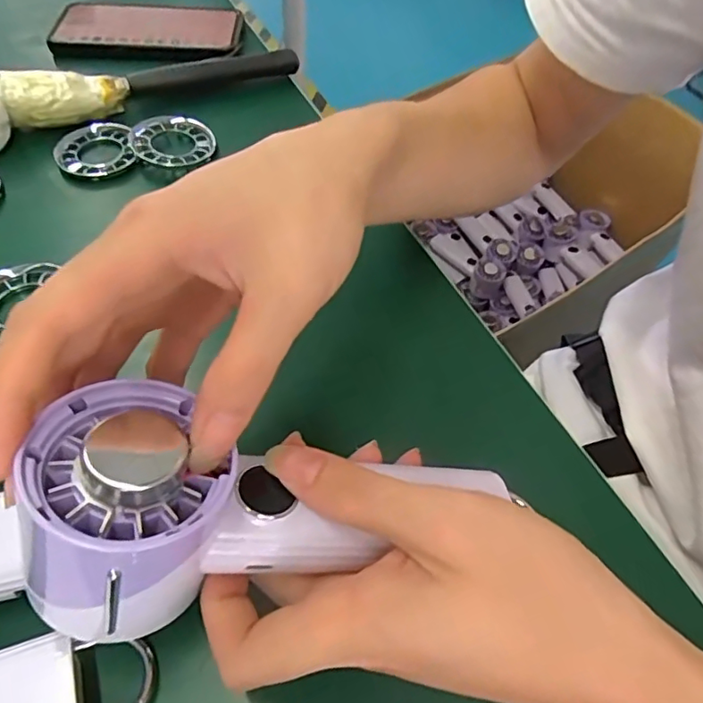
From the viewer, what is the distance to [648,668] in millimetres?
160

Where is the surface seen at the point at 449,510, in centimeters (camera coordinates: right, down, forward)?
(3.0, 4.9, 17.2)

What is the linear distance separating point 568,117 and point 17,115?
0.38 m

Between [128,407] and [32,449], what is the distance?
0.106 feet

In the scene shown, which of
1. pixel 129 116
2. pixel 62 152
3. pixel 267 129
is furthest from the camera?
pixel 267 129

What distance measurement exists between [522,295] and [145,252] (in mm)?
1105

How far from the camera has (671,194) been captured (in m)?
1.17

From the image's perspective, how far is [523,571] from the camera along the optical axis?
0.538 ft

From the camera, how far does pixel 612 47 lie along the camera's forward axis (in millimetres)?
269

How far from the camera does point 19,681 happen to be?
7.40 inches

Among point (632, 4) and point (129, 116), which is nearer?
point (632, 4)

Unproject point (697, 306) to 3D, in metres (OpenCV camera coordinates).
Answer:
(0.171, -0.022, 0.274)

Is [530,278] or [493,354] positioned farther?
[530,278]

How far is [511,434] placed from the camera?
12.45 inches

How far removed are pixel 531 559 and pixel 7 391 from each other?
0.16 meters

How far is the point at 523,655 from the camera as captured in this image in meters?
0.16

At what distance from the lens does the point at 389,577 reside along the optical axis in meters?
0.17

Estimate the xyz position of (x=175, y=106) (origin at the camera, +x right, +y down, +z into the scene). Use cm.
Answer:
(-14.0, -19.4, 43.0)

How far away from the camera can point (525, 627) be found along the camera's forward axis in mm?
160

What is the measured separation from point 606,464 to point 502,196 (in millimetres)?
182

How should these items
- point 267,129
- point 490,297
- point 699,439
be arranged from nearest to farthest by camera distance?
point 699,439 < point 267,129 < point 490,297

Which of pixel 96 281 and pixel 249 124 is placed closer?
pixel 96 281

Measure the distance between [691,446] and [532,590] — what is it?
0.19 metres
